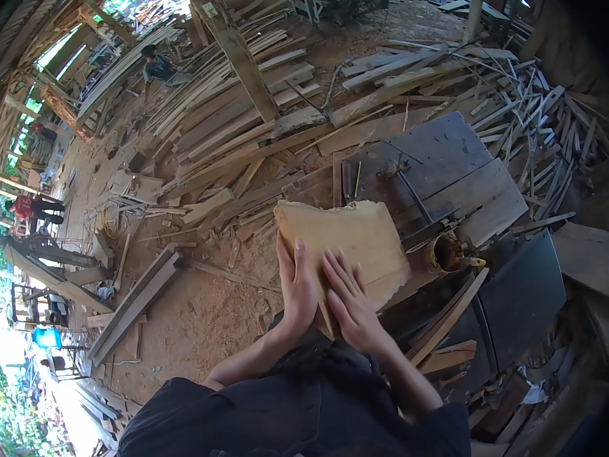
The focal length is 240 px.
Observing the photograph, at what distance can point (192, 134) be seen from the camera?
1960 millimetres

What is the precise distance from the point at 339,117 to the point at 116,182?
2596 millimetres

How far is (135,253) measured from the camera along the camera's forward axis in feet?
6.240

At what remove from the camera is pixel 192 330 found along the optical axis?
1616 mm

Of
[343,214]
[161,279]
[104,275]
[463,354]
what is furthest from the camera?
[104,275]

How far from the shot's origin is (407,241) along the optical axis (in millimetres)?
712

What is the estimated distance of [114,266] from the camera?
1880mm

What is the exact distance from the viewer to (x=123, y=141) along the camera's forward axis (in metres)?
2.563

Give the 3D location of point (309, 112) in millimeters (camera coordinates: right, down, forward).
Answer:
(50, -949, 1758)

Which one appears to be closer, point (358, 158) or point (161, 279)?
point (358, 158)

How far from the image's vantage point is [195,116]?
2054mm

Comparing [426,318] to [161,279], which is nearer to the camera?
[426,318]

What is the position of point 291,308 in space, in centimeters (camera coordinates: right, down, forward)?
(-1.9, 12.0, 33.7)

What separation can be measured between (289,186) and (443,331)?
762mm

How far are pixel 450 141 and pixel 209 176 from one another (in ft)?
5.791

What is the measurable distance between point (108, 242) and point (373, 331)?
113.61 inches

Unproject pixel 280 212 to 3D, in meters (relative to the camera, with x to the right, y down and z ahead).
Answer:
(-0.041, -0.026, 0.396)

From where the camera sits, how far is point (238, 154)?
176.3 cm

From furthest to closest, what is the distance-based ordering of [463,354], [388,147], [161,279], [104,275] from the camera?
[104,275], [161,279], [388,147], [463,354]

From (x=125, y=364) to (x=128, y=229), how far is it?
4.840 feet

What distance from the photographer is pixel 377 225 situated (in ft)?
2.087

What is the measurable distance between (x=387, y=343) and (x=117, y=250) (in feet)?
8.799

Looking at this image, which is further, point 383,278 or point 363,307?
point 383,278
